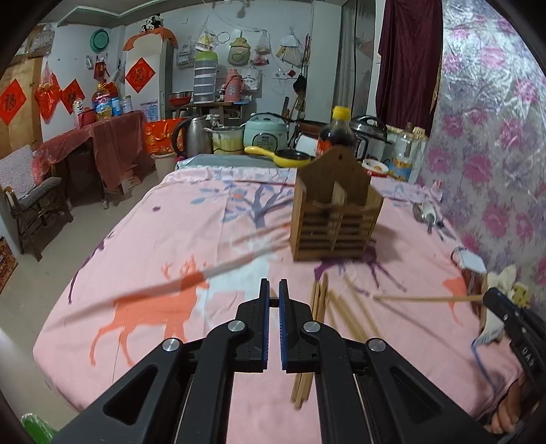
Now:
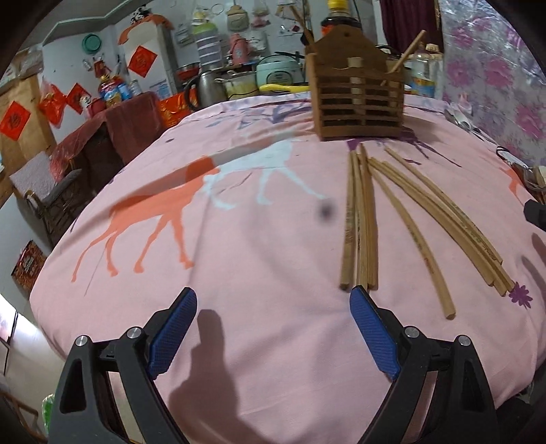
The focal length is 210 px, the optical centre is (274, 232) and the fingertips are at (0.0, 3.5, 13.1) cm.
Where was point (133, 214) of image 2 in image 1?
[137, 314]
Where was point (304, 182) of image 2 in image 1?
[275, 315]
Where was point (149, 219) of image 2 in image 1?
[155, 325]
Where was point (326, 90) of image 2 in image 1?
[307, 223]
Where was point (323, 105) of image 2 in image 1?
[301, 235]
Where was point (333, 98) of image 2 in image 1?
[311, 230]
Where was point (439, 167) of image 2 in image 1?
[385, 295]
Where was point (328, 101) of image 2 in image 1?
[306, 232]
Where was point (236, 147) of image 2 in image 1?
[222, 263]
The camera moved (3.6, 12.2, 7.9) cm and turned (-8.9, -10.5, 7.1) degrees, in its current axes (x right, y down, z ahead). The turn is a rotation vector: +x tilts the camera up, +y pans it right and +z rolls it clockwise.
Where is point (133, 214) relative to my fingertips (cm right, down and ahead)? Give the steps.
Match in image 1: (137, 314)
Lens distortion: too large to triangulate
Depth: about 21.8 cm
Right of the camera: about -17.5 cm
Down from the camera: about -2.2 cm
Offset = (right, down, depth) - fingertips = (-17.5, -2.2, 21.8) - (0.0, 3.5, 13.1) = (-17.5, -5.7, 8.7) cm
Between the fingers? no
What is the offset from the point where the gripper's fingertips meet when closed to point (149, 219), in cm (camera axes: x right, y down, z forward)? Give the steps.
Match in image 1: (155, 325)
Lens distortion: too large to triangulate
Depth: about 20.5 cm
Right of the camera: about -14.0 cm
Down from the camera: about -1.5 cm
Offset = (right, down, depth) - fingertips = (-14.0, -1.5, 20.5) - (0.0, 3.5, 13.1) = (-14.0, -5.0, 7.4) cm
Between the fingers? no
